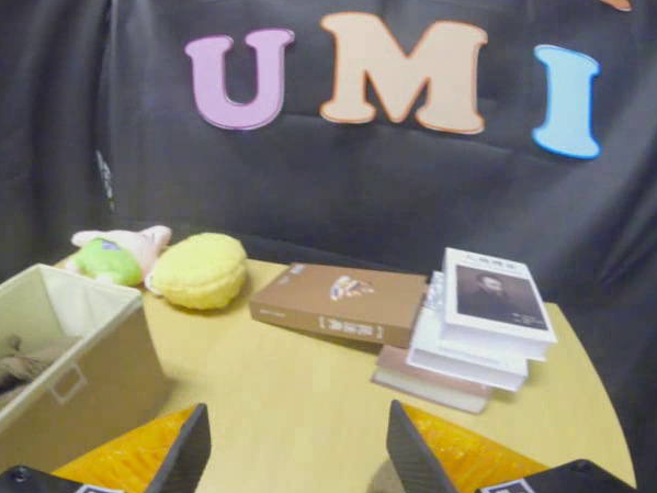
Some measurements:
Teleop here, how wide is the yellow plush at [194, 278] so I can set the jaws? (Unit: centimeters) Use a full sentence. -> Measured across, the yellow plush at [194, 278] comes to 16.4 centimeters.
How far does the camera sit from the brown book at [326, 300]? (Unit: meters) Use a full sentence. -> The brown book at [326, 300] is at a depth of 0.552 meters.
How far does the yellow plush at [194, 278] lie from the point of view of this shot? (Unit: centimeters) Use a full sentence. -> Relative to the camera, the yellow plush at [194, 278] sits at a depth of 56.3 centimeters.
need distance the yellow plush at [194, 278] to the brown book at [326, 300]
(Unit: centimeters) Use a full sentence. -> The Euclidean distance from the yellow plush at [194, 278] to the brown book at [326, 300] measures 21.4 centimeters.
